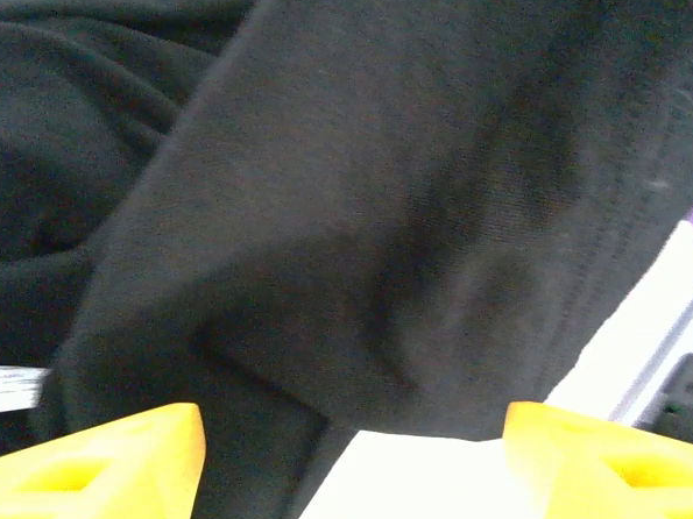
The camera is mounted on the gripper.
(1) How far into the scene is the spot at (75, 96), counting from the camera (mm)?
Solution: 207 mm
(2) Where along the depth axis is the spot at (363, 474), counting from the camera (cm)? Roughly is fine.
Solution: 25 cm
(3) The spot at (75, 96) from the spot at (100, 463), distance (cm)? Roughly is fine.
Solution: 19 cm
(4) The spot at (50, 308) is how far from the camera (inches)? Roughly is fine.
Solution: 7 in
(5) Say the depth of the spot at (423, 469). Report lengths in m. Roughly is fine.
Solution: 0.27 m
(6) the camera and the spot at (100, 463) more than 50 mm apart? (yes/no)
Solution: yes
